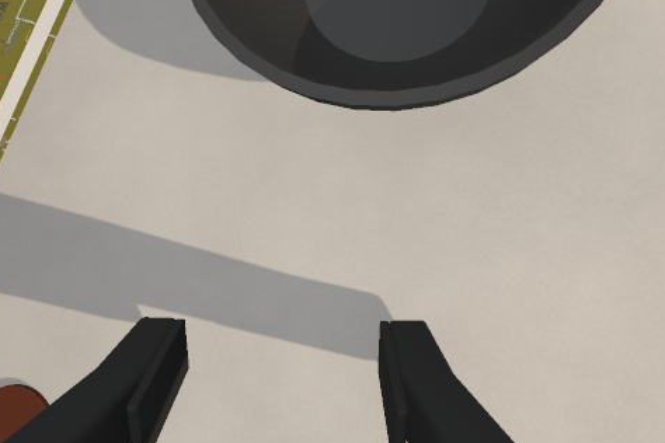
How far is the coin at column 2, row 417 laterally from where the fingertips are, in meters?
left 0.075 meters
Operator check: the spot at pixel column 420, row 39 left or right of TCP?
right
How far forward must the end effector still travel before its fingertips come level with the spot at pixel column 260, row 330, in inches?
0.4 inches
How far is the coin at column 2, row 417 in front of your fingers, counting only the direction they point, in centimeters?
0.8 centimeters
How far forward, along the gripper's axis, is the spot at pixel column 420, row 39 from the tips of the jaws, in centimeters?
3.4 centimeters
